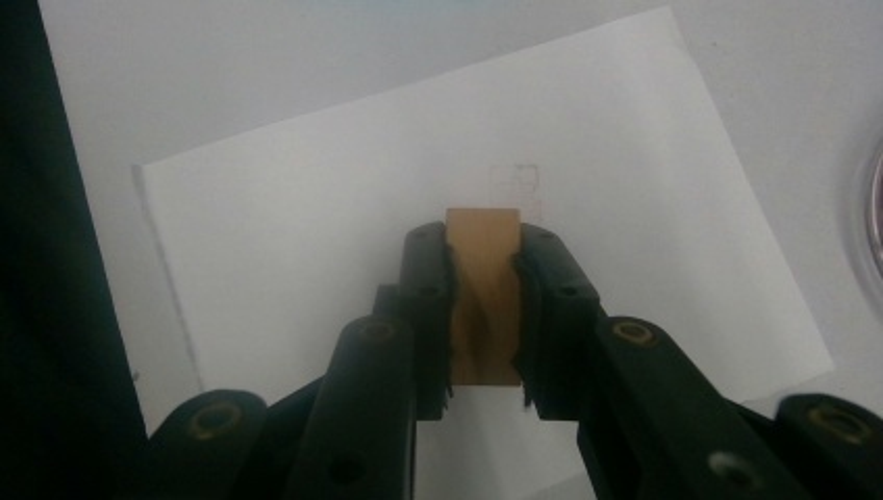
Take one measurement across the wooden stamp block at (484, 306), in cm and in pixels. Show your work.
Real size ≈ 3.6 cm
Edges: (484, 209), (484, 384)
Size in the image = 384 − 209 = 175 px
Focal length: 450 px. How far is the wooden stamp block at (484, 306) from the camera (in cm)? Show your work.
Depth = focal length × real size ÷ size in the image = 450 × 3.6 ÷ 175 = 9.3 cm
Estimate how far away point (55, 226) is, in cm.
10.8
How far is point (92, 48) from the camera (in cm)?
11.5
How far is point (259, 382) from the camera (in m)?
0.106
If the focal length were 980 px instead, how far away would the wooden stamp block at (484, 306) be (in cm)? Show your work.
Depth = focal length × real size ÷ size in the image = 980 × 3.6 ÷ 175 = 20.2 cm
